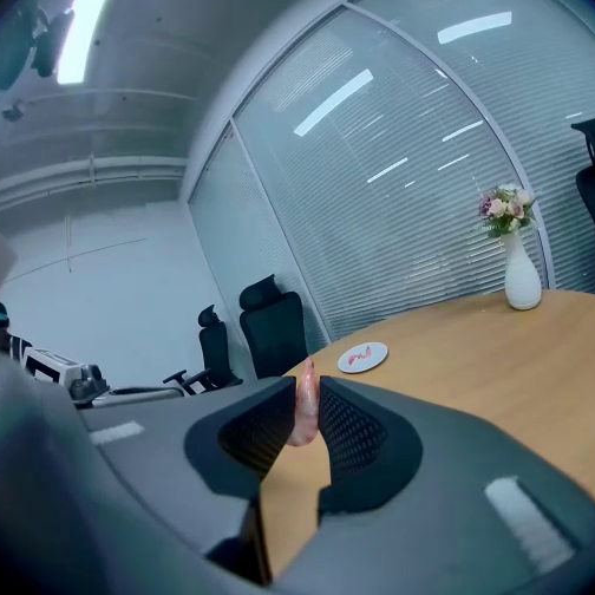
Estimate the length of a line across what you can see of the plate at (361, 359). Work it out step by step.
Real span ≈ 15.4 cm
Opposite edges: (337, 366), (388, 349)
Span in the image = √((388 − 337)² + (366 − 349)²) = 54 px
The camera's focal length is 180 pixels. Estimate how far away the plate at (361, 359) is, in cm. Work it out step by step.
Depth = focal length × real span ÷ span in the image = 180 × 15.4 ÷ 54 = 51.3 cm
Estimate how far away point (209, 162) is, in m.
1.252
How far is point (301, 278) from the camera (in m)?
0.999
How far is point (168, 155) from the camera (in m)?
1.599
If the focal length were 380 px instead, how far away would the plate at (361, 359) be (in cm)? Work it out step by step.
Depth = focal length × real span ÷ span in the image = 380 × 15.4 ÷ 54 = 108.4 cm
